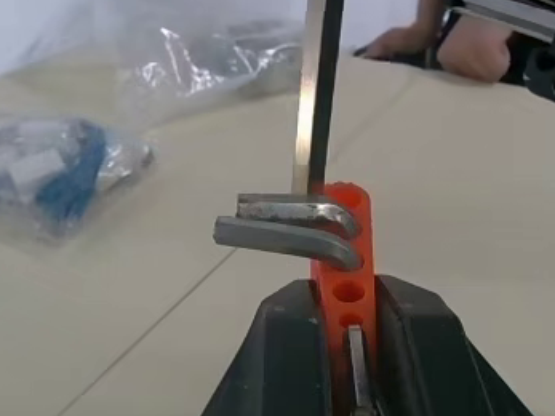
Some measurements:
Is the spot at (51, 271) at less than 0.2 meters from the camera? No.
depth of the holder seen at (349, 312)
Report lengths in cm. 8.3 centimeters.
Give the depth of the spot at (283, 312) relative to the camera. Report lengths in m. 0.079 meters.
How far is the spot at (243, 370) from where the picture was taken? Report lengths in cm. 7.1 centimeters.
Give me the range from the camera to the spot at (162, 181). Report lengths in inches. 19.3 inches.
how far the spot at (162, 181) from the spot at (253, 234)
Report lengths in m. 0.412 meters.
